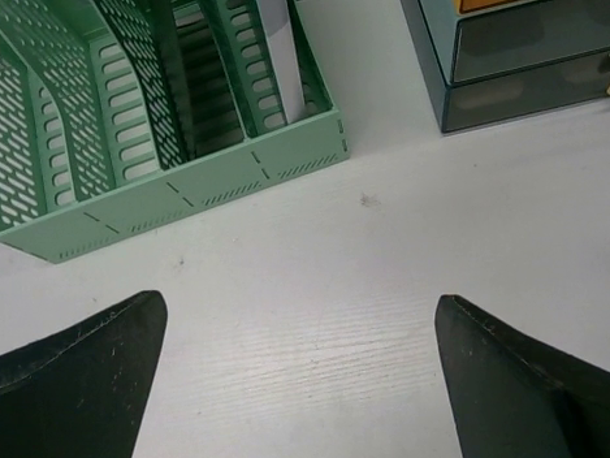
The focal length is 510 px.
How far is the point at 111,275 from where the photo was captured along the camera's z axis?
0.52 m

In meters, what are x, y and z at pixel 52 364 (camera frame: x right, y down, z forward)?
(-0.045, 0.024, 0.090)

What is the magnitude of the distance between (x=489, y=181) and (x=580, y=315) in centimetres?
14.5

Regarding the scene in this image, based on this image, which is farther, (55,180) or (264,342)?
(55,180)

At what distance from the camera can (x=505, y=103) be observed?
0.47 metres

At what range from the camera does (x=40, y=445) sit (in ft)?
0.28

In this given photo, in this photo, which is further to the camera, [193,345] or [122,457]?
[193,345]

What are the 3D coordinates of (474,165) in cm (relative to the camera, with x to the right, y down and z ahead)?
(16.3, -6.1, 48.8)

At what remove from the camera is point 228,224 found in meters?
0.51

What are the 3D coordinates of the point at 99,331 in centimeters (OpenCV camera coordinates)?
(-4.4, 2.2, 11.0)

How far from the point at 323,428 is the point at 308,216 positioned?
19.7 cm

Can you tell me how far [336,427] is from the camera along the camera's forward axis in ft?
1.41

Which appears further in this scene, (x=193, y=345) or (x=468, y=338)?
(x=193, y=345)

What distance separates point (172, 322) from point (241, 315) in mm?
69

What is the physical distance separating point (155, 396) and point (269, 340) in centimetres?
11.8

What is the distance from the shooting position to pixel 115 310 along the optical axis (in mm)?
125

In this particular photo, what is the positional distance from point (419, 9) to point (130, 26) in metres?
0.28

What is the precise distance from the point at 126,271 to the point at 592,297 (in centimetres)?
43.7

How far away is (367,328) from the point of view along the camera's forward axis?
45.5 cm

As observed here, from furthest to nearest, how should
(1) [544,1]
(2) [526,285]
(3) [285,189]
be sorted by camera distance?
(3) [285,189]
(2) [526,285]
(1) [544,1]

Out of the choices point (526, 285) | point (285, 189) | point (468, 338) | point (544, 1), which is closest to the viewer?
point (468, 338)

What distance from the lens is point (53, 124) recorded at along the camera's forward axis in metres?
0.58

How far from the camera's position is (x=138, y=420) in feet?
0.43
